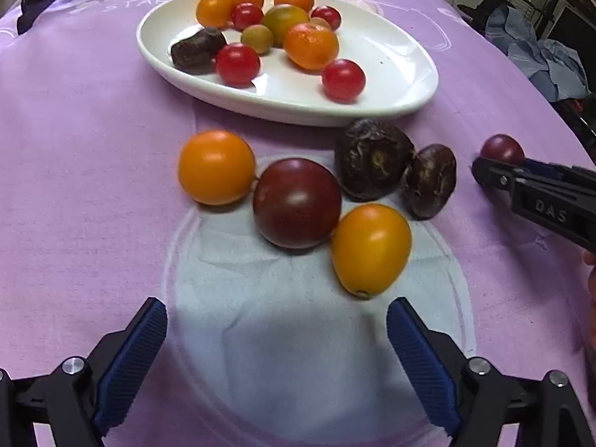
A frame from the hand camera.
Question: Starting above the orange tomato seen at x=215, y=166, does the gripper need to move right in the image to reach the yellow-orange tomato seen at x=370, y=249?
Answer: yes

Question: On the horizontal interval spanning the centers of the orange tomato seen at x=215, y=166 and the yellow-orange tomato seen at x=370, y=249, which end, left or right, is the orange tomato seen at x=215, y=166 at?
Answer: left

